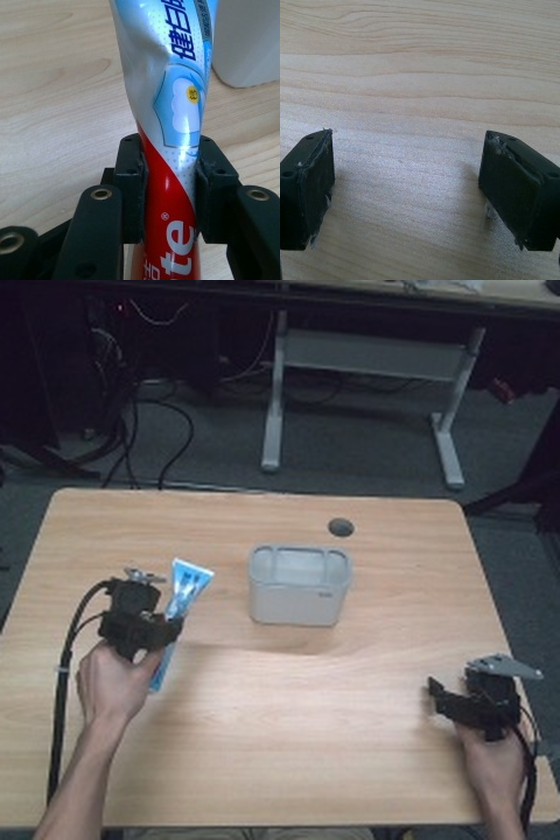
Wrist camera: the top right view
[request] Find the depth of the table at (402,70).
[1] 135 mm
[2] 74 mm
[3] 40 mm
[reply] 1
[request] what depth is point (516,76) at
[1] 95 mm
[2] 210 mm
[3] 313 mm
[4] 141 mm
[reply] 4
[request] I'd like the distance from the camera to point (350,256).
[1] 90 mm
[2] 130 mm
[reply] 1
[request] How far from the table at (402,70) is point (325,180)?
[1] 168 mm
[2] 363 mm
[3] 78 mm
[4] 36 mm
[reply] 3
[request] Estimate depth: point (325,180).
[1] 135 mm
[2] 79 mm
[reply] 2
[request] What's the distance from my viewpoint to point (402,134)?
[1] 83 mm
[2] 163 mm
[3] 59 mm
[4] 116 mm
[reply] 4
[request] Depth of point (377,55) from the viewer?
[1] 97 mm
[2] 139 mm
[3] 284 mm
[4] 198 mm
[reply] 2
